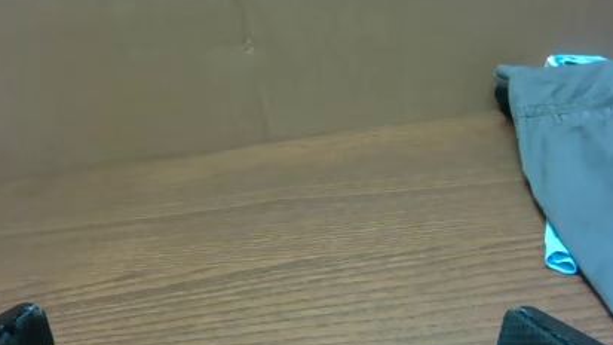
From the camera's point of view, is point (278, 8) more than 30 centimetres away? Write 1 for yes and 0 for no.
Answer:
1
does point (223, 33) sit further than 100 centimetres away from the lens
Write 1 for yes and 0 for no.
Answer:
0
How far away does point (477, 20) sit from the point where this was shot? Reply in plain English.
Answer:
Point (477, 20) appears at a camera distance of 56.2 centimetres.
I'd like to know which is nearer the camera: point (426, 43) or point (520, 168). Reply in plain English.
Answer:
Looking at point (426, 43) and point (520, 168), what sits nearer the lens is point (520, 168).
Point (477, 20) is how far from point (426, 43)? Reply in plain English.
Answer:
Point (426, 43) and point (477, 20) sit about 6.1 centimetres from each other.
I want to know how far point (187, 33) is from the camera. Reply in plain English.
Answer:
Point (187, 33) lies at roughly 57.1 centimetres from the camera.
